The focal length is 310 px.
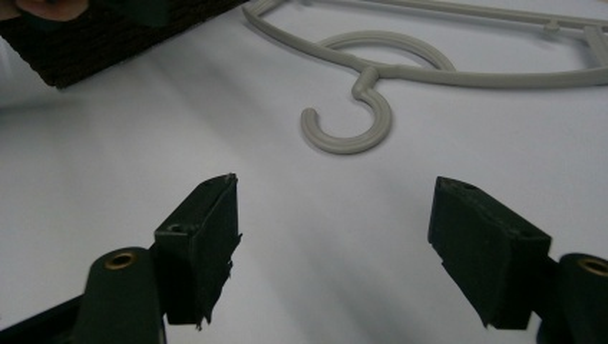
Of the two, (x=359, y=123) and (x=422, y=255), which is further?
(x=359, y=123)

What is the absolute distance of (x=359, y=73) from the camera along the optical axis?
0.259m

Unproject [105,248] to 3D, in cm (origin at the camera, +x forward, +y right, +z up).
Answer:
(19.5, -12.4, -4.8)

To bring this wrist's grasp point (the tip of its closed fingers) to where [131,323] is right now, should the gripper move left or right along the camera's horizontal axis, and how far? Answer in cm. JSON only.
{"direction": "left", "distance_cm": 3.7}

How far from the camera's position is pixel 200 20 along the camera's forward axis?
1.105ft

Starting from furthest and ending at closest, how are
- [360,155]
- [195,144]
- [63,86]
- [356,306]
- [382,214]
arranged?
[63,86], [195,144], [360,155], [382,214], [356,306]

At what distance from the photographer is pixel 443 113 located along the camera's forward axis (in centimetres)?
22.2

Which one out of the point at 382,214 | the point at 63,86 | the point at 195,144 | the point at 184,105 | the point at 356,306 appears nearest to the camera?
the point at 356,306

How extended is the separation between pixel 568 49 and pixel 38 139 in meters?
0.439

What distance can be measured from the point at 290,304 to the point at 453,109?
0.568 ft

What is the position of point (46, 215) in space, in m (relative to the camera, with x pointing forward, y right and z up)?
(0.215, -0.179, -0.031)

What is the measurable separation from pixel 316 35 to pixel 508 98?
175 millimetres

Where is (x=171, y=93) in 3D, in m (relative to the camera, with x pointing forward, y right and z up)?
(0.276, -0.117, 0.069)

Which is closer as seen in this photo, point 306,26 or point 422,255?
point 422,255

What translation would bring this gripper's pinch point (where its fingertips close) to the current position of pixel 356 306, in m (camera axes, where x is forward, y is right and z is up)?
(0.044, 0.018, -0.061)

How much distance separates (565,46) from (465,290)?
267 millimetres

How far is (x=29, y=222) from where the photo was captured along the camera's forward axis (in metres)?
0.214

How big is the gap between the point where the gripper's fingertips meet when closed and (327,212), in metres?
0.079

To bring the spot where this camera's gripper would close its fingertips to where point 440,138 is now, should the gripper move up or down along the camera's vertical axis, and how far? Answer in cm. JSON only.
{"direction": "up", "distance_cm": 2.9}

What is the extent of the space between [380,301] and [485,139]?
128 mm

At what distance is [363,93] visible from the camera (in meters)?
0.236

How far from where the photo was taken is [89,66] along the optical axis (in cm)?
29.9

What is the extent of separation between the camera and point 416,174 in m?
0.196

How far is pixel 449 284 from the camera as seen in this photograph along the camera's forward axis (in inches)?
6.16

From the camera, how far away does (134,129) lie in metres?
0.255

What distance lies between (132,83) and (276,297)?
0.246 metres

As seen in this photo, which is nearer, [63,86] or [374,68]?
[374,68]
